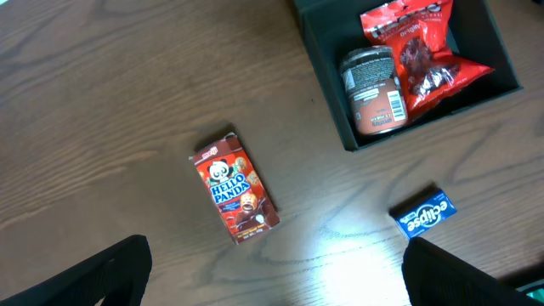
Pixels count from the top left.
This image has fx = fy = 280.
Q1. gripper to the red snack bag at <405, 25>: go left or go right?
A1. right

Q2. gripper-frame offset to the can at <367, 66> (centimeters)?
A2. 11.5cm to the right, then 1.8cm up, then 27.8cm forward

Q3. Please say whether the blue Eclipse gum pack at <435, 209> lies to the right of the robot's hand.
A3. yes

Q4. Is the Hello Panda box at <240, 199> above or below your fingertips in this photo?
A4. above

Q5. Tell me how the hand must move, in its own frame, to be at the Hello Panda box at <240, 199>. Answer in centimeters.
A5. 4.5cm to the left, then 15.6cm down, then 24.7cm forward

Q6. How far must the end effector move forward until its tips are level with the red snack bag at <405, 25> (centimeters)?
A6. 32.4cm

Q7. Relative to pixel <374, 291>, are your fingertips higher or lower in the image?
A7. higher

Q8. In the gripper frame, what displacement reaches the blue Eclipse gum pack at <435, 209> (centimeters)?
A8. 22.3cm to the right, then 16.4cm down, then 23.4cm forward

